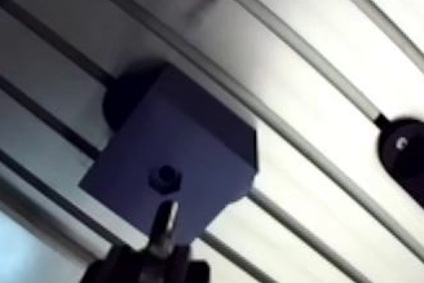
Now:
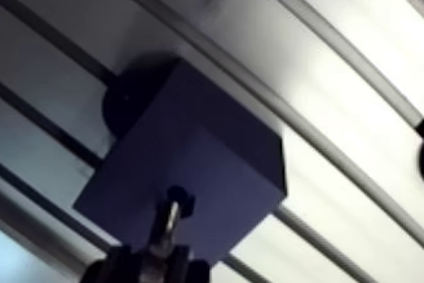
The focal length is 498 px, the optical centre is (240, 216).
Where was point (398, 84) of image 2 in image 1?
[356, 82]
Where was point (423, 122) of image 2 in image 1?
[380, 115]
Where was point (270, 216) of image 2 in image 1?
[246, 199]
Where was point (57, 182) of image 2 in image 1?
[62, 174]
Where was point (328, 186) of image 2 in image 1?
[298, 173]
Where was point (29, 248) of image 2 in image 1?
[35, 234]
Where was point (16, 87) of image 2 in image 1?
[27, 89]
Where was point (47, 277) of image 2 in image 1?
[50, 260]
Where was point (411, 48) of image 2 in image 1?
[366, 51]
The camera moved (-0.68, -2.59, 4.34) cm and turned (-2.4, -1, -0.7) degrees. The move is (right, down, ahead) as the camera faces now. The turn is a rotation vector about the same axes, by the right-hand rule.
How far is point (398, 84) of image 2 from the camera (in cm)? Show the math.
Match in image 1: (356, 82)
Lens distortion: too large to triangulate
Estimated depth ≈ 26.5 cm
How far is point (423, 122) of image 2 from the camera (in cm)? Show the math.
Match in image 1: (380, 115)
Lens distortion: too large to triangulate
Estimated depth ≈ 28.7 cm
